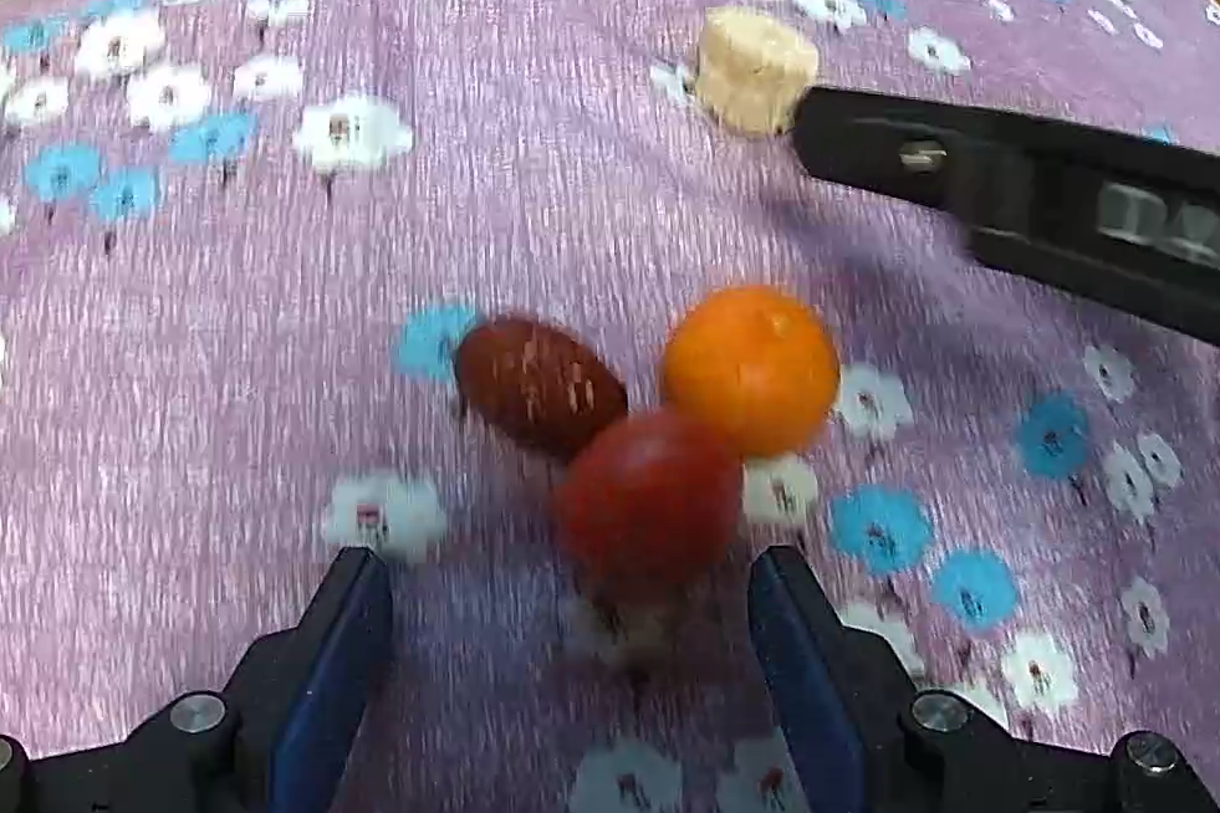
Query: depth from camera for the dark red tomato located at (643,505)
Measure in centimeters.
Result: 11.3
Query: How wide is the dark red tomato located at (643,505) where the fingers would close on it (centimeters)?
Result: 3.0
